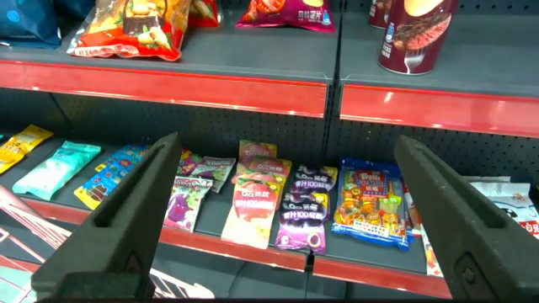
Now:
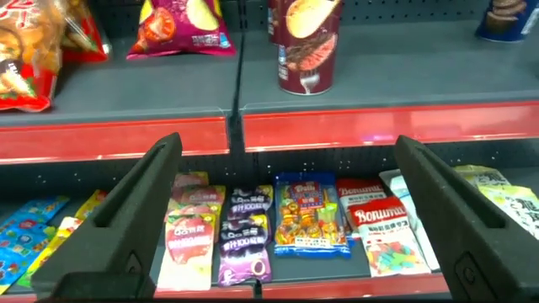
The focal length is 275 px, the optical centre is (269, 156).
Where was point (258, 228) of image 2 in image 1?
[319, 205]
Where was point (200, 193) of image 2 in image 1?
[268, 163]
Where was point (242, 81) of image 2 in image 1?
[343, 55]
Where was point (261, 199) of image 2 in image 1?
[324, 179]
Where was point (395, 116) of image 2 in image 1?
[501, 104]
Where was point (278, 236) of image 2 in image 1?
[337, 216]
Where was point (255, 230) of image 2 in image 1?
[315, 206]
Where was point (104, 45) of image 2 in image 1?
[219, 13]
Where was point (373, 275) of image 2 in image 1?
[429, 273]
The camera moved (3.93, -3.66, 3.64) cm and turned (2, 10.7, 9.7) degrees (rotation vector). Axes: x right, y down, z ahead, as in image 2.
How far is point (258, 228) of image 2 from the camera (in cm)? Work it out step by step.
Same point in image 1: (319, 205)
Lens distortion: small
Without the rotation = (319, 205) rotated by (-2, -10.7, -9.7) degrees = (276, 209)
Parallax in y = 209 - 228 = -19 px
Pixels from centre = 209 - 156 = 53 px
Depth = (focal length · move down - pixels from centre · move ahead) / parallax = (275 · (-3.66) - 53 · 3.64) / (-19) = (-1006.5 - 192.92) / (-19) = -1199.42 / (-19) = 63.1 cm
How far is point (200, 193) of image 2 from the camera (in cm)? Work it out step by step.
Same point in image 1: (268, 163)
Lens distortion: small
Without the rotation = (268, 163) rotated by (-2, -10.7, -9.7) degrees = (218, 177)
Parallax in x = 218 - 200 = 18 px
Pixels from centre = 218 - 269 = -51 px
Depth = (focal length · move right - pixels from centre · move ahead) / parallax = (275 · 3.93 - (-51) · 3.64) / 18 = (1080.75 - (-185.64)) / 18 = 1266.39 / 18 = 70.4 cm
